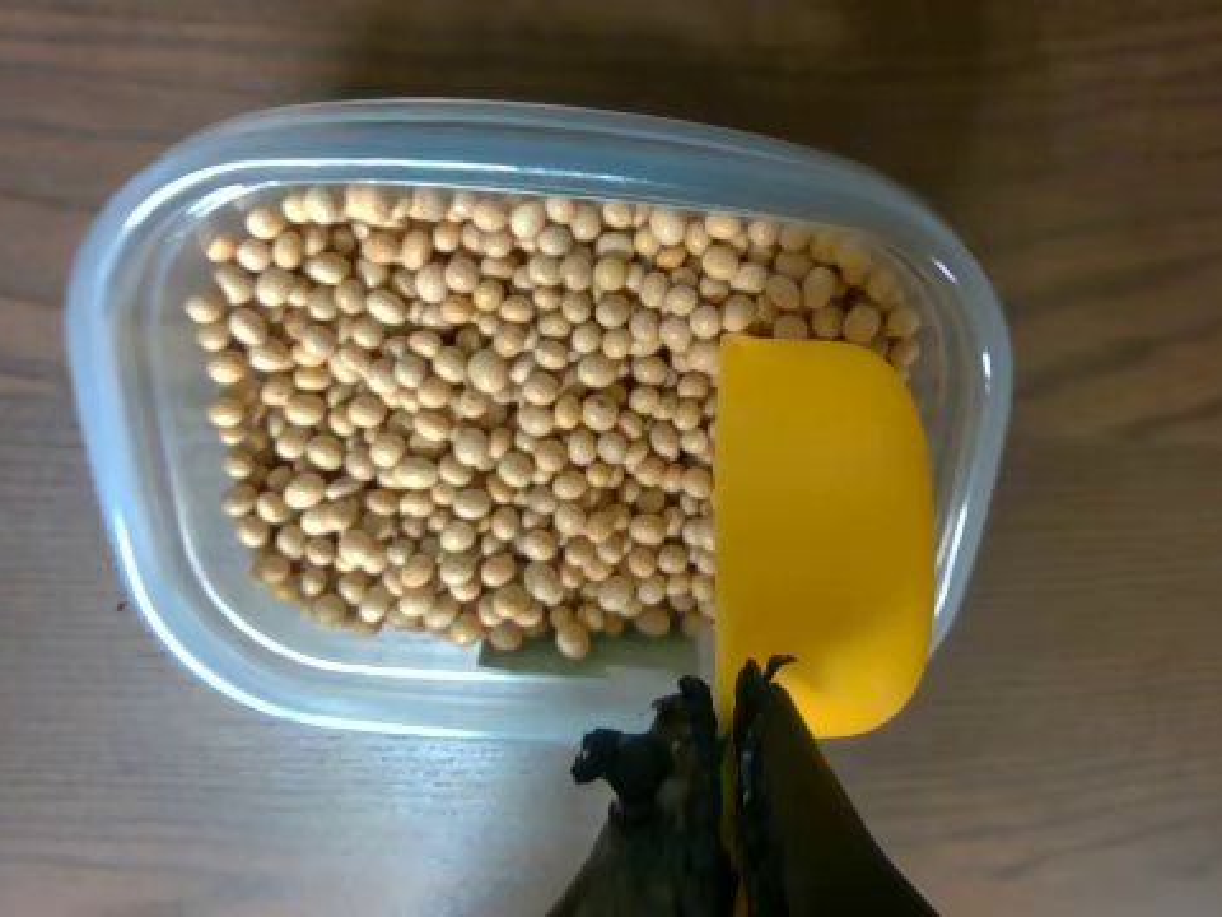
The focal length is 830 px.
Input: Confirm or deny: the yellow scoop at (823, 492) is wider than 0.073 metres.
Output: Nope.
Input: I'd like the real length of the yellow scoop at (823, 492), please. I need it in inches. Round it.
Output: 2 inches.
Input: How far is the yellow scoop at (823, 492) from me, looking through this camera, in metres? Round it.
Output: 0.11 metres.
